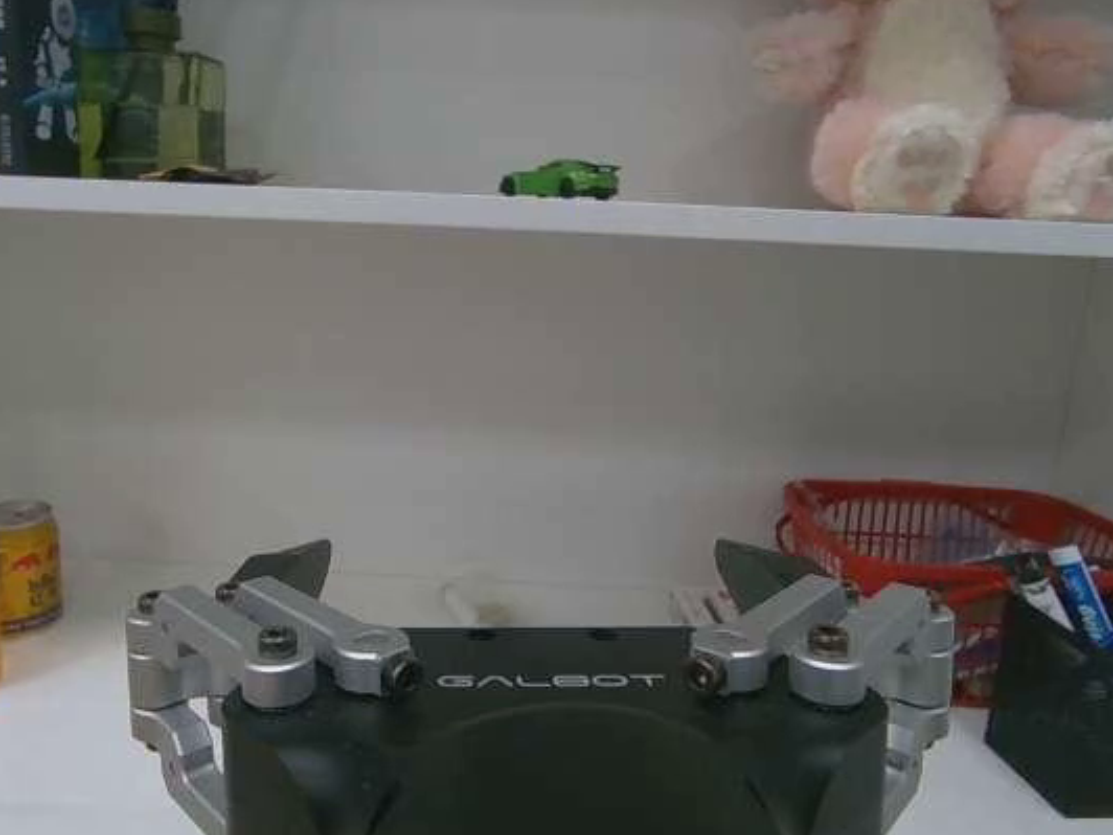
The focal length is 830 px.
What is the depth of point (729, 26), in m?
0.661
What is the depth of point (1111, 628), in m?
0.519
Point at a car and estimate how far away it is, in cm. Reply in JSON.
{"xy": [561, 176], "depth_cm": 50.4}
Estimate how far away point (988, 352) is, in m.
0.708
